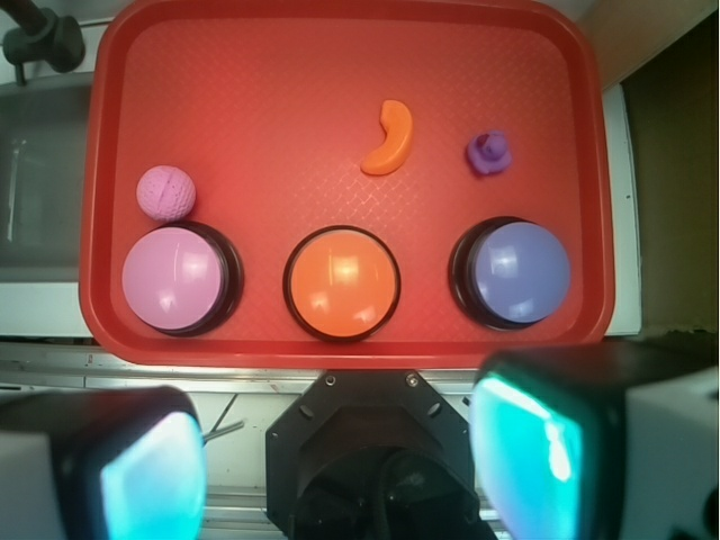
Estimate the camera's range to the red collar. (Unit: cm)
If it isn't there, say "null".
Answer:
null
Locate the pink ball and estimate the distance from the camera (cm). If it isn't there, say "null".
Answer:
(167, 191), 24.9 cm
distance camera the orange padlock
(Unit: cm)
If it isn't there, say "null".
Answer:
null
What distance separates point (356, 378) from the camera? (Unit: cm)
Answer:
26.3
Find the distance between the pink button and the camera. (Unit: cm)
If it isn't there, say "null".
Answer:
24.7
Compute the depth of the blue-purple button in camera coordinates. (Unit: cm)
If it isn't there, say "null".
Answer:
25.6
